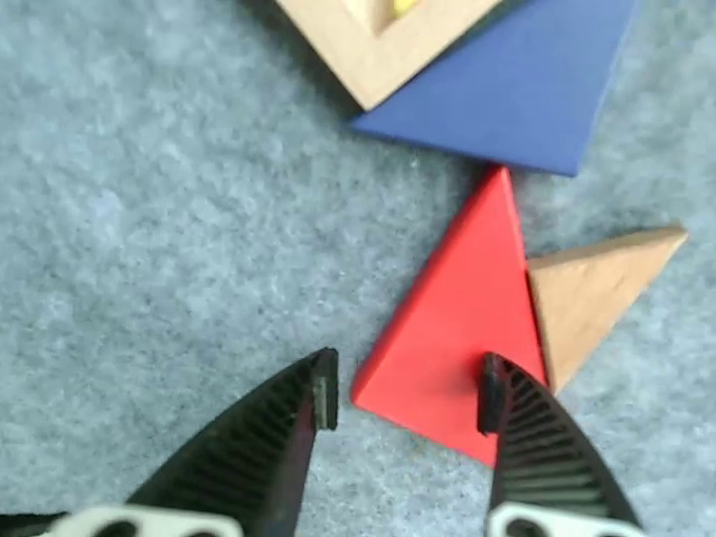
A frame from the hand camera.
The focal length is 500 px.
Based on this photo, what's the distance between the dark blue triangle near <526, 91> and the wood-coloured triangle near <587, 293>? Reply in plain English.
Around 5.1 centimetres.

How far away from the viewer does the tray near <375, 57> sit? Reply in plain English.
I'd say 10.0 centimetres.

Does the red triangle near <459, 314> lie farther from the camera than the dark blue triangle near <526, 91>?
Yep

